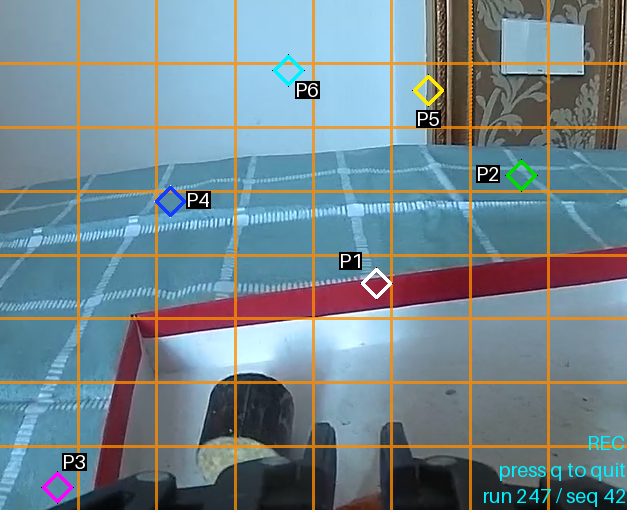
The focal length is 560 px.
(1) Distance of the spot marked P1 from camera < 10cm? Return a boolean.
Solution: false
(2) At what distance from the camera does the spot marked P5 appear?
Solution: 77.5cm
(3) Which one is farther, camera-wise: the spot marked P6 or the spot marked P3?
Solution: the spot marked P6
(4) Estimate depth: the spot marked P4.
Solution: 49.4cm
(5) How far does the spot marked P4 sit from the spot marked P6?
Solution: 38.6cm
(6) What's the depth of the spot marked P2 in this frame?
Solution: 51.0cm
